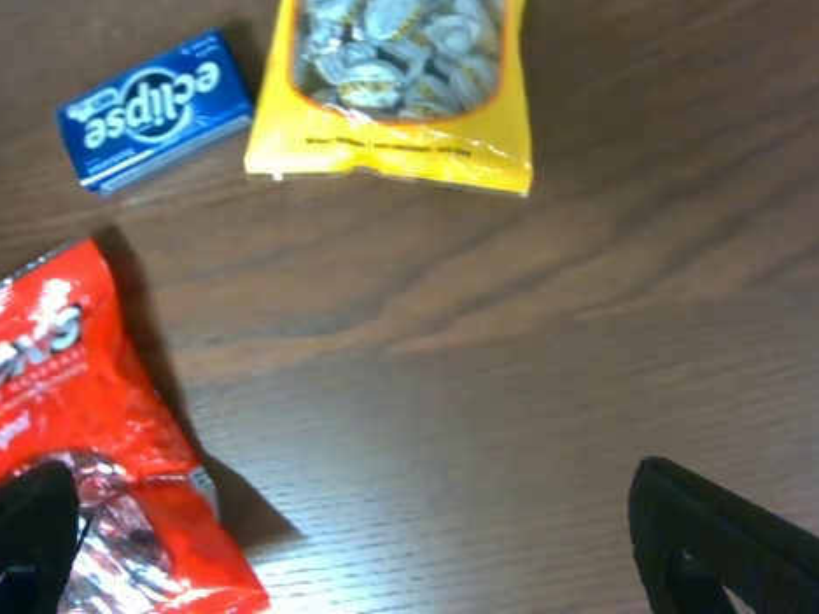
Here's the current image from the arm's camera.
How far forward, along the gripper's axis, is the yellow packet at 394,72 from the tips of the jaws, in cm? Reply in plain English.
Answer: Looking down the gripper's axis, the fingertips are behind the yellow packet at 394,72 by 15.7 cm.
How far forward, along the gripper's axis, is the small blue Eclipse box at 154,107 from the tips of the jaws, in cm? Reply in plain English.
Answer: Looking down the gripper's axis, the fingertips are behind the small blue Eclipse box at 154,107 by 16.5 cm.
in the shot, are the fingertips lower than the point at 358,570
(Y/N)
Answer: N.
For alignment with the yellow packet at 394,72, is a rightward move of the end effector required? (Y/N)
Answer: Y
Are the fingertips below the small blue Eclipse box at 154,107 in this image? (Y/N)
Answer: Y.
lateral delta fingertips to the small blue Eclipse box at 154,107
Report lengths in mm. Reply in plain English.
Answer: Laterally, the small blue Eclipse box at 154,107 lies away from the gripper tips by 77 mm left.
